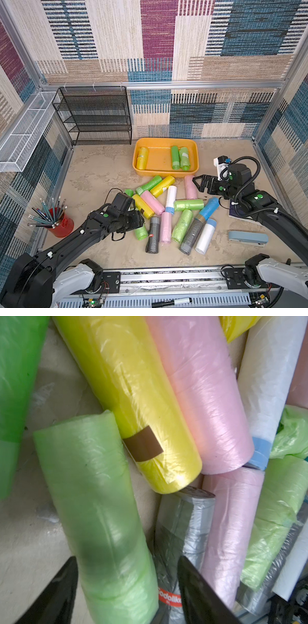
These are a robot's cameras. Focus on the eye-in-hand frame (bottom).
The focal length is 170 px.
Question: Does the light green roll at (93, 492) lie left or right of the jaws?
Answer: Left.

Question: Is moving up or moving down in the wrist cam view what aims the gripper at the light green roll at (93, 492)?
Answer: Up.

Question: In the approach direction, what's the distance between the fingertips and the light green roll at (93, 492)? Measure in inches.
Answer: 0.4 inches.

